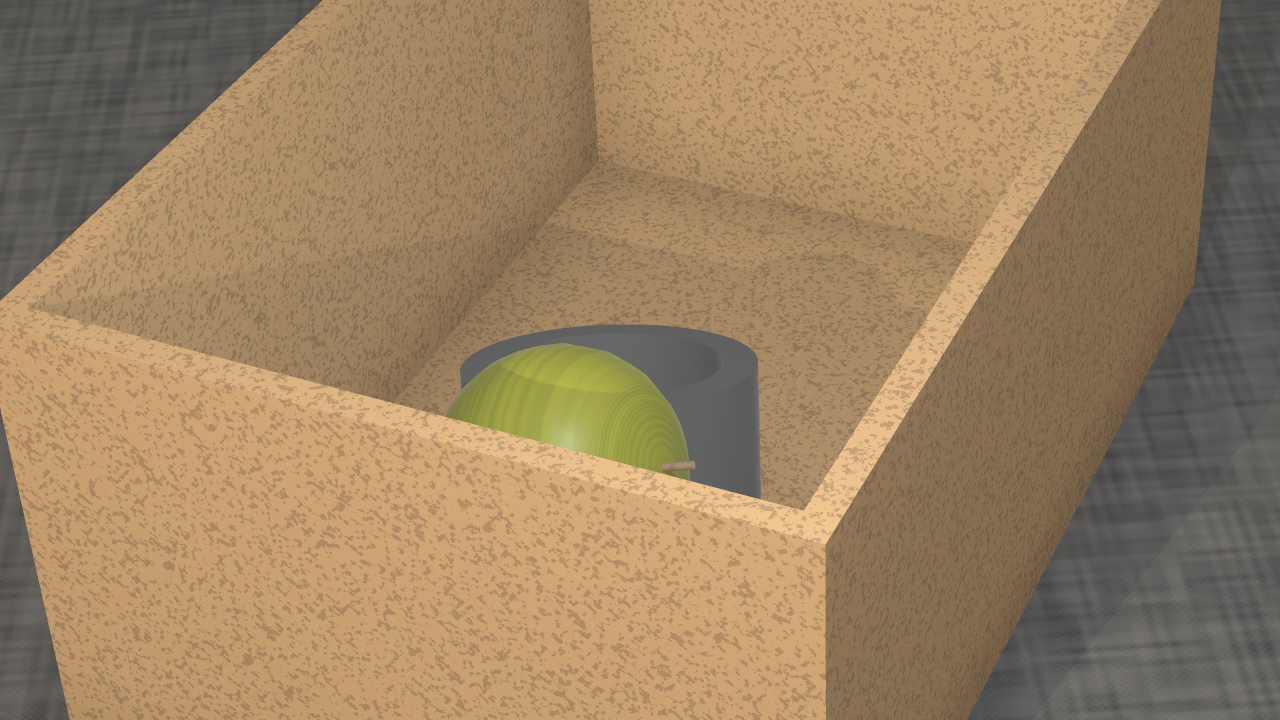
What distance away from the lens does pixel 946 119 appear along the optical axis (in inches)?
42.58

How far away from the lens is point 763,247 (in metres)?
1.113

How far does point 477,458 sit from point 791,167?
0.403 metres

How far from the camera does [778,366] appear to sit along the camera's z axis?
1.051 m

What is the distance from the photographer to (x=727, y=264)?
1.105 meters

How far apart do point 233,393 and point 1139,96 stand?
0.328 m

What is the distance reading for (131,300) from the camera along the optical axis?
0.860 m

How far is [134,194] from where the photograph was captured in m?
0.856

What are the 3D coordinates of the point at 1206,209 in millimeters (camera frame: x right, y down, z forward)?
(226, -60, 1127)

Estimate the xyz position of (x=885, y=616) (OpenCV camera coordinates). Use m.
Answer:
(0.068, 0.071, 0.783)

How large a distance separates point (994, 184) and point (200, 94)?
1.181 feet

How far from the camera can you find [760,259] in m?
1.107

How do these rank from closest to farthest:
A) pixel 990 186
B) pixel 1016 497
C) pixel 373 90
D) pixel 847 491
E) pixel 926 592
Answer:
1. pixel 847 491
2. pixel 926 592
3. pixel 1016 497
4. pixel 373 90
5. pixel 990 186

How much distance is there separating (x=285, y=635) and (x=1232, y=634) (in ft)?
1.035

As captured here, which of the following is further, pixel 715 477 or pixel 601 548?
pixel 715 477

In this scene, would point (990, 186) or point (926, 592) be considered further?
point (990, 186)

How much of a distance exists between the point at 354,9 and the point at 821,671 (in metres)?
0.321

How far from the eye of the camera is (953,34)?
1.058m

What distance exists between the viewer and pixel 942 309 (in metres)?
0.792

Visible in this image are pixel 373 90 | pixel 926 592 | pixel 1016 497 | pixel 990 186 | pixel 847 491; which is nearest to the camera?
pixel 847 491

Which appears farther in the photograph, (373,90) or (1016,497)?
(373,90)

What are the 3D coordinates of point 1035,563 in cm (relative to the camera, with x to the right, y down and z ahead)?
(13.2, 6.8, 94.3)

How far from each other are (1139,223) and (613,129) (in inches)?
10.37
